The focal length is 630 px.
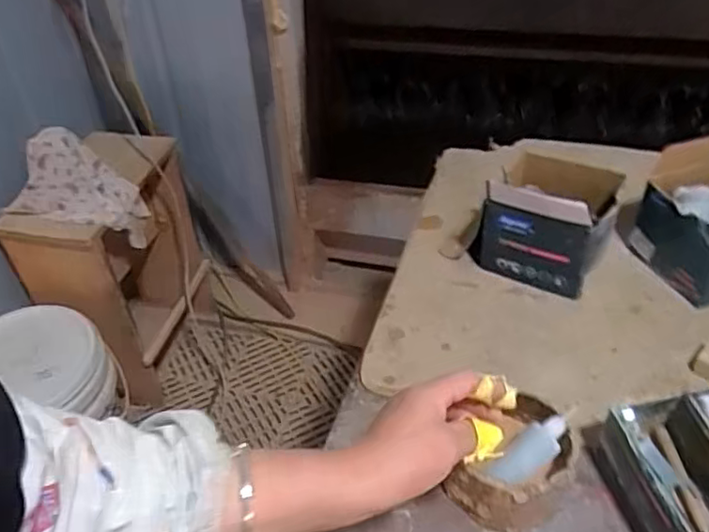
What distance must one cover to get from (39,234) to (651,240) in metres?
1.179

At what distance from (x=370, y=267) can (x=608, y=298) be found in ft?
4.243

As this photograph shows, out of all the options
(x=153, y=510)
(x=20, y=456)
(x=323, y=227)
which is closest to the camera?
(x=20, y=456)

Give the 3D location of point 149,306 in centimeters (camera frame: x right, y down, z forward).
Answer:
(-63.8, 12.7, 193.2)

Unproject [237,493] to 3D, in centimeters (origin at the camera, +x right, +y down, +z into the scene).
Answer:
(-7.6, 14.7, 40.3)

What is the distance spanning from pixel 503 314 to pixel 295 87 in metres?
0.952

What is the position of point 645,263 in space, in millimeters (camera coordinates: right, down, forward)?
(384, -3, 862)

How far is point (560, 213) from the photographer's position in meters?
0.744

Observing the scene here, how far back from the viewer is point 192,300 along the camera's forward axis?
178.8 centimetres

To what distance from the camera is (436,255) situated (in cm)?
90.5

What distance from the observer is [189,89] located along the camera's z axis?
1.950 metres

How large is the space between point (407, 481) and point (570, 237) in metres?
0.429

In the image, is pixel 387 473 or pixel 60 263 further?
pixel 60 263

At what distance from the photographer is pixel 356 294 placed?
6.556 ft

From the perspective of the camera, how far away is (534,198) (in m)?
0.752

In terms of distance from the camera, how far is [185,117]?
2.004 meters

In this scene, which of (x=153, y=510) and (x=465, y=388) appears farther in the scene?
(x=465, y=388)

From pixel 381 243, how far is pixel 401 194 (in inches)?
10.59

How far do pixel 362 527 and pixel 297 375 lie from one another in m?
1.181

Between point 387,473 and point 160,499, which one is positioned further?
point 387,473

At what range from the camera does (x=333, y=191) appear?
177.1cm

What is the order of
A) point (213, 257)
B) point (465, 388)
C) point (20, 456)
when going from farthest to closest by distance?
point (213, 257) > point (465, 388) > point (20, 456)

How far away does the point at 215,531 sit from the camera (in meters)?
0.393
